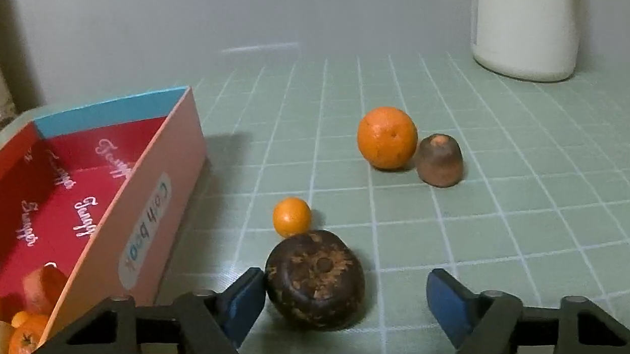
[request] Image-space vertical direction needed to move the dark fruit at <315, 276> onto the tangerine at <387, 133>: up or down?
A. down
B. up
[reply] B.
[request] In camera-relative terms, what left/right, up/down and forward/back movement carries the dark fruit at <315, 276> to the position of the colourful box at <90, 190>?
A. right: 190 millimeters / down: 32 millimeters / forward: 103 millimeters
B. right: 190 millimeters / up: 32 millimeters / forward: 103 millimeters
C. left: 190 millimeters / down: 32 millimeters / forward: 103 millimeters
D. left: 190 millimeters / up: 32 millimeters / forward: 103 millimeters
[reply] D.
[request] Does the tangerine at <387, 133> lie closer to the camera than the dark fruit at <315, 276>, or farther from it?
A. farther
B. closer
[reply] A.
[request] Hey, can you tell me if the tangerine at <387, 133> is narrower than 19 millimeters?
A. Yes
B. No
[reply] B.
[request] Getting the colourful box at <90, 190> to the tangerine at <387, 133> means moving it which way on screen, right or left?
A. left
B. right
[reply] B.
